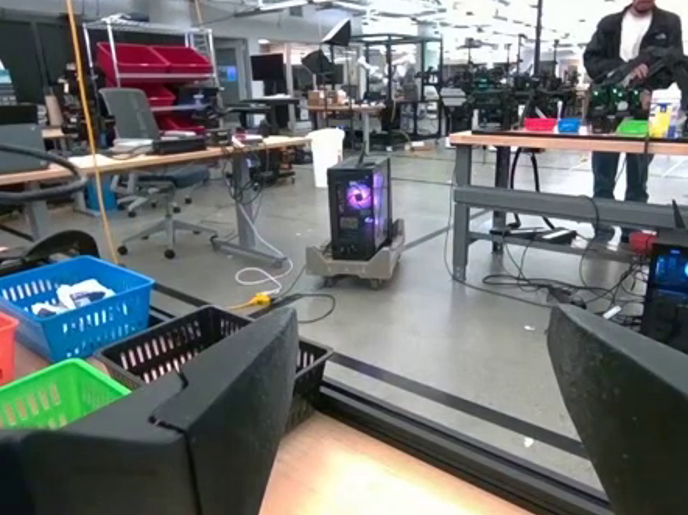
The green bin at [21, 397] is positioned to the gripper's left.
The approach depth from the fingertips to the green bin at [21, 397] is about 193 mm.
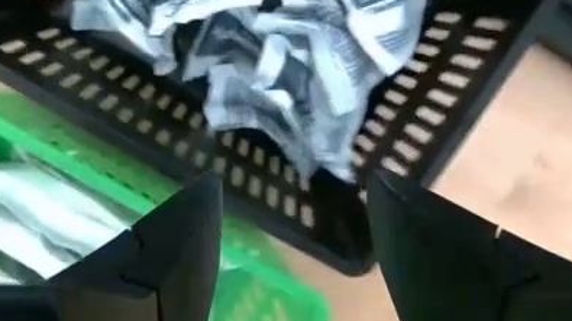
The black bin at [0, 33] is positioned to the gripper's left.
The approach depth from the fingertips to the black bin at [0, 33] is about 51 mm.
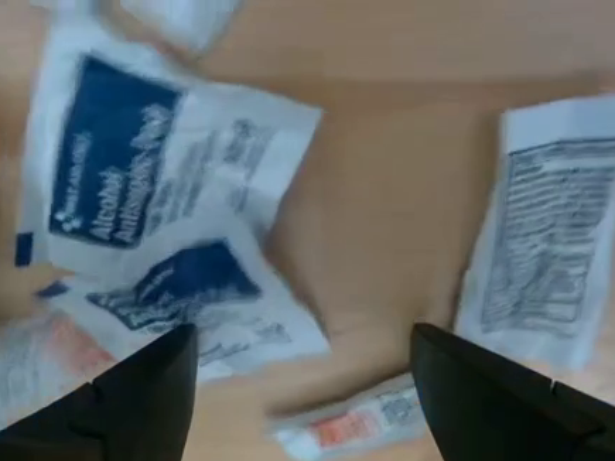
The thin wrapped strip at [354, 422] is positioned to the gripper's right.
The approach depth from the fingertips to the thin wrapped strip at [354, 422] is about 6 mm.
